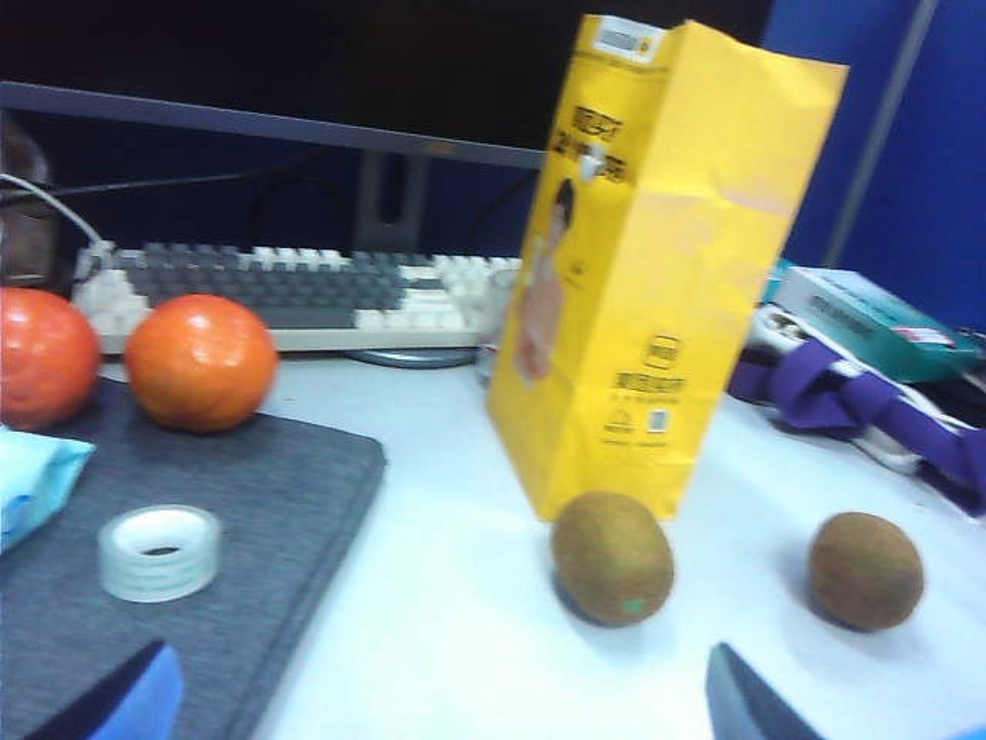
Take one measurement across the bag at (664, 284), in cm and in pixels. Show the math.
Actual span: about 15.4 cm
Edge pixels: (525, 242), (752, 311)
Span in the image = sqrt((752 - 525)^2 + (311 - 242)^2) = 237 px
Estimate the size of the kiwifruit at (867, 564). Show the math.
Actual span: about 6.3 cm
Edge pixels: (847, 628), (883, 518)
Span in the image = sqrt((883 - 847)^2 + (628 - 518)^2) = 116 px
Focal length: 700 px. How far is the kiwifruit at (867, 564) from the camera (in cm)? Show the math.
Depth = focal length * actual span / span in the image = 700 * 6.3 / 116 = 38.0 cm
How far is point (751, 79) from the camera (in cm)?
33.6
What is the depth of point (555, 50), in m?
0.57
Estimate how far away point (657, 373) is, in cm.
39.9
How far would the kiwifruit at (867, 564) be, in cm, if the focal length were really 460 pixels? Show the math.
Depth = focal length * actual span / span in the image = 460 * 6.3 / 116 = 25.0 cm
